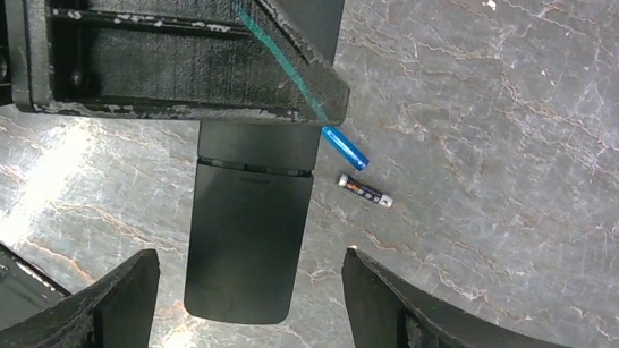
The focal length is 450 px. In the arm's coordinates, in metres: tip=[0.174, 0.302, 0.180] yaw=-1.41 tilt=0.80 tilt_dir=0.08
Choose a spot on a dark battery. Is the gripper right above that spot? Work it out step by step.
Dark battery: at (346, 181)
Spot straight below the gripper: (248, 258)
Error right in the picture ≈ 0.081 m
Error up in the picture ≈ 0.019 m
Picture right, in the arm's axes = (cos(yaw), sin(yaw)) = (cos(-1.41), sin(-1.41)) = (0.160, -0.987)
Picture up, in the arm's axes = (-sin(yaw), cos(yaw)) = (0.987, 0.160)
Move = error right × picture right + error up × picture up = 0.081 × (0.160, -0.987) + 0.019 × (0.987, 0.160) = (0.032, -0.077) m
New position = tip + move = (0.174, 0.302) + (0.032, -0.077) = (0.206, 0.225) m
Distance to move = √(0.032² + (-0.077)²) = 0.083 m
Lined up (within 0.02 m)? 0.083 ≥ 0.02, so no
